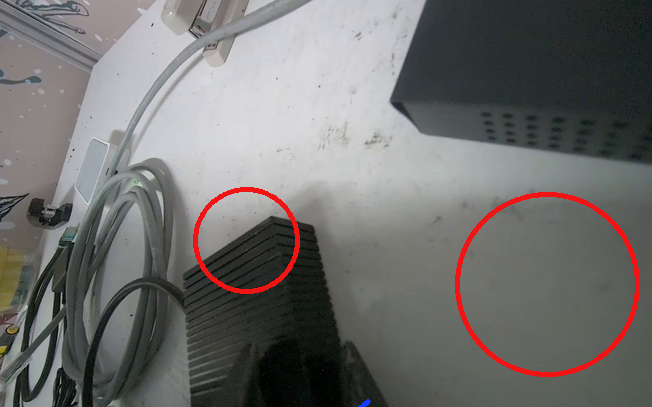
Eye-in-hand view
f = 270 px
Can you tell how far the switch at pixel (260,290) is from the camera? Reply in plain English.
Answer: 103 mm.
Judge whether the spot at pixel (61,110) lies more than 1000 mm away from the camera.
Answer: Nope
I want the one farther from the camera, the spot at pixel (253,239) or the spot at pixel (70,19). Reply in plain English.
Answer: The spot at pixel (70,19) is farther.
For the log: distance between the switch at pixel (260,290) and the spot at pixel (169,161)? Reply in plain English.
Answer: Around 184 mm, point to point.
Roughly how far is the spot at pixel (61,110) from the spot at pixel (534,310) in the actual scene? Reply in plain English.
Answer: Best guess: 856 mm.
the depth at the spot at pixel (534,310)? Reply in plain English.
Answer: 81 mm.
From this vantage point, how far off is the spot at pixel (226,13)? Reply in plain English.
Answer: Approximately 209 mm.
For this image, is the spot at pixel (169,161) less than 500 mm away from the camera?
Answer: Yep
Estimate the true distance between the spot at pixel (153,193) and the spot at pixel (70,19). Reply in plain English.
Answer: 584 mm or so.
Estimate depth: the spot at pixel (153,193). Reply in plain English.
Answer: Depth: 207 mm.
